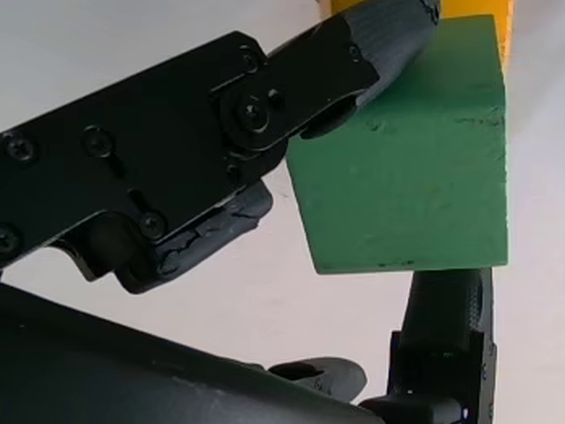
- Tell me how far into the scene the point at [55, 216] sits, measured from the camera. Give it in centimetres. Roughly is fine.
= 8
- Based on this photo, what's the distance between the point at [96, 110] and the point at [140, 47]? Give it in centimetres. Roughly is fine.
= 19
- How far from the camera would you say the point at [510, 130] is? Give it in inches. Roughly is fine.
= 12
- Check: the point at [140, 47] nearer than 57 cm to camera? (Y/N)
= Y
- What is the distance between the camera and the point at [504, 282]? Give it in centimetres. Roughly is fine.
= 36
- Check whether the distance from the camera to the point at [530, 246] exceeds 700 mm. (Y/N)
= N
